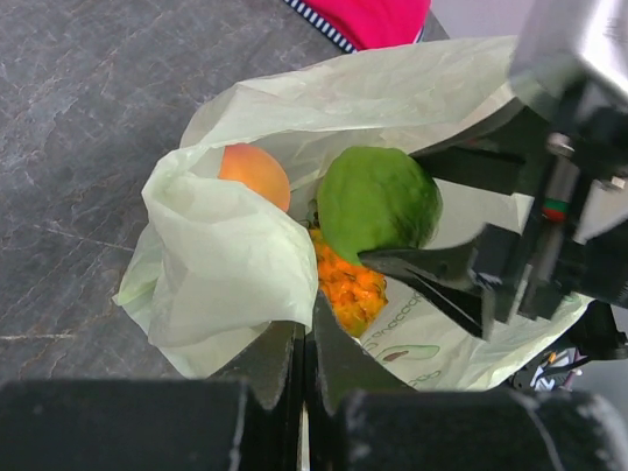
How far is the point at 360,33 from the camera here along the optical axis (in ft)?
1.875

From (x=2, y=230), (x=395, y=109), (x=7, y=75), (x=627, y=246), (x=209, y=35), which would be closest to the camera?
(x=627, y=246)

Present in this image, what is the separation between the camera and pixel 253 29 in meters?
0.527

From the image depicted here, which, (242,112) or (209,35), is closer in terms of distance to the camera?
(242,112)

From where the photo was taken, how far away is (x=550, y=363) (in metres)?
0.650

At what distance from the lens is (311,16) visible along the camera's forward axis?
0.570 m

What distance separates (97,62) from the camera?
416 mm

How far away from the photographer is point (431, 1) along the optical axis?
2.522 feet

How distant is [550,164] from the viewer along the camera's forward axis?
162 millimetres

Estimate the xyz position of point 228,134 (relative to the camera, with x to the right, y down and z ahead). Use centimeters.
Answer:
(-3.4, -4.0, 18.3)

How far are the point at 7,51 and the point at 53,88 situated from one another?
43mm

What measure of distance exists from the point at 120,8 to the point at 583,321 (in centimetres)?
60.7

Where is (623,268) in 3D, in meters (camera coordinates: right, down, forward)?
(0.114, 0.012, 0.167)

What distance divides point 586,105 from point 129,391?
12.3cm

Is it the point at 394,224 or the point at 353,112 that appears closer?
the point at 353,112

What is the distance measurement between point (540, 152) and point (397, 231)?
0.263 feet

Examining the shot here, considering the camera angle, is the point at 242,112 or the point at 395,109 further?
the point at 395,109

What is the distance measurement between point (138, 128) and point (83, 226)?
0.107m

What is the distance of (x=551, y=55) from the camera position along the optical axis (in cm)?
11.4

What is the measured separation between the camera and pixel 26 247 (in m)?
0.345

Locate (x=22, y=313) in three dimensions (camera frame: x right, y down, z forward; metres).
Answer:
(-0.215, 0.057, 0.332)

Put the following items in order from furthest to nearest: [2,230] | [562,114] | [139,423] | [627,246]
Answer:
1. [2,230]
2. [627,246]
3. [562,114]
4. [139,423]

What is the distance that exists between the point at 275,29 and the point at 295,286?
490mm
